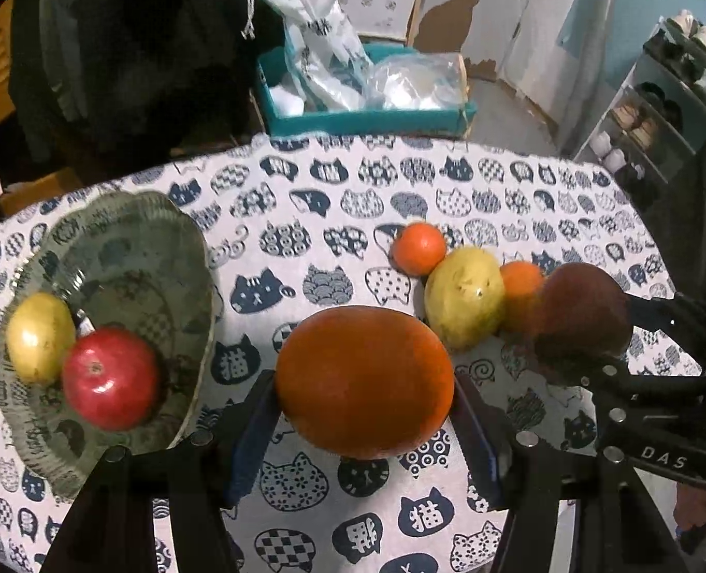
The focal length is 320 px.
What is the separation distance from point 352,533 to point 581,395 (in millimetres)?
233

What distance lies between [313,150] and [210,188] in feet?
0.368

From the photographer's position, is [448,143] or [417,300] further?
[448,143]

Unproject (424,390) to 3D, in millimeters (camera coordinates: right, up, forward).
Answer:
(21, -31, 90)

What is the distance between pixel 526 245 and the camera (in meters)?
0.322

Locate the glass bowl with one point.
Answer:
(157,233)

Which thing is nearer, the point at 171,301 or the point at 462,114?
the point at 171,301

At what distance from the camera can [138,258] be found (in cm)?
24.4

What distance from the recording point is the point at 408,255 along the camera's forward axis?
0.246m

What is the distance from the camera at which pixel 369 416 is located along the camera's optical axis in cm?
8.6

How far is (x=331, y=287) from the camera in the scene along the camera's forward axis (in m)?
0.241

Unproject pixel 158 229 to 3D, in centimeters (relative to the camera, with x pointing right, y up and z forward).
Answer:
(-17.2, 5.1, 24.0)

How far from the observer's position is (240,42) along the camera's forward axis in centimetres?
37.7

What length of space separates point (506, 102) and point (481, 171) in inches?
57.98

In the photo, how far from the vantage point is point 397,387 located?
88 mm

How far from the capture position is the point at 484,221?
32.1cm

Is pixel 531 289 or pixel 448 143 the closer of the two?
pixel 531 289

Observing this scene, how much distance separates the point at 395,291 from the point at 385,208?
0.295 feet
